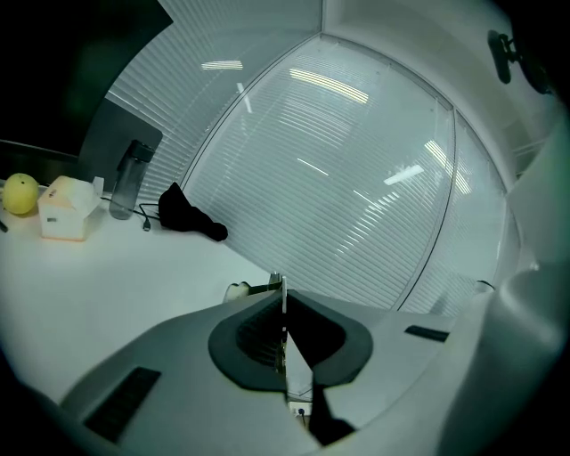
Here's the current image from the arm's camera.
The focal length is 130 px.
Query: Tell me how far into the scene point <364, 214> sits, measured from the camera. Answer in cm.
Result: The depth is 48.9cm.
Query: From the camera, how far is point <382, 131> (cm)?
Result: The depth is 46.8cm.
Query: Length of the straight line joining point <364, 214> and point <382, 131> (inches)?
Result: The distance is about 16.6in.
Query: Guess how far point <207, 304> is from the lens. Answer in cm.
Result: I'd estimate 21.5cm.
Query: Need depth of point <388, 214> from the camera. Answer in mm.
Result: 477mm.
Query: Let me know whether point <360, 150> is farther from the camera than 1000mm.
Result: no
